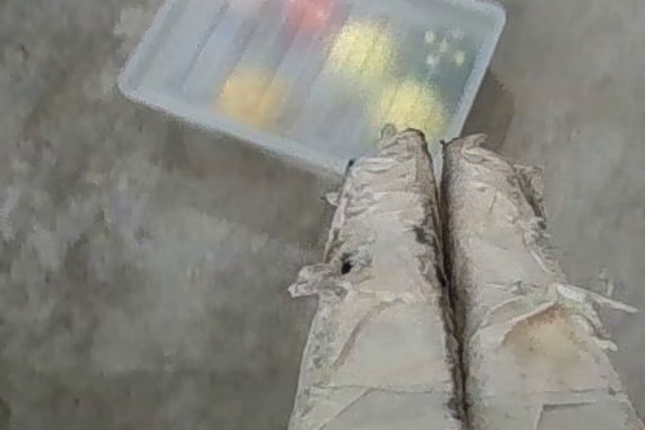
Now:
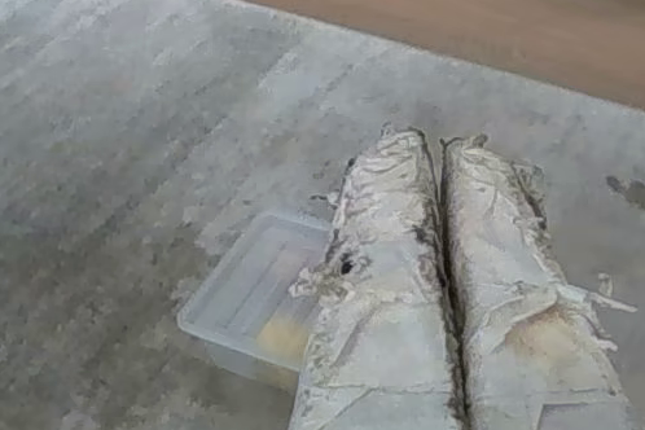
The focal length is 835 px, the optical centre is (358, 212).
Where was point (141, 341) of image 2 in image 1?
[85, 91]
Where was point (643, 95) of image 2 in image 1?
out of view
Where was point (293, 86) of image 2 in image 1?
out of view
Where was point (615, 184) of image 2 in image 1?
out of view
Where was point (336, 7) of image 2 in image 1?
out of view
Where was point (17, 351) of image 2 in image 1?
out of view
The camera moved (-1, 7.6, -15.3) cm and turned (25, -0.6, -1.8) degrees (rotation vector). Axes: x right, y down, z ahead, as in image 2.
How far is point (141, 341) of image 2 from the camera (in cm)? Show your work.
In image 1: (85, 91)
Lens distortion: small
Without the rotation = (85, 91) rotated by (-25, 0.6, 1.8) degrees = (85, 454)
Parallax in y = 454 - 341 = 113 px
Pixels from centre = 454 - 212 = 242 px
Depth = (focal length * move down - pixels from centre * move ahead) / parallax = (835 * 7.6 - 242 * (-15.3)) / 113 = (6346 - (-3702.6)) / 113 = 10048.6 / 113 = 88.9 cm
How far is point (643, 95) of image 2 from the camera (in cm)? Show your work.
In image 1: out of view, so can't triangulate
Depth by eye: about 112.1 cm
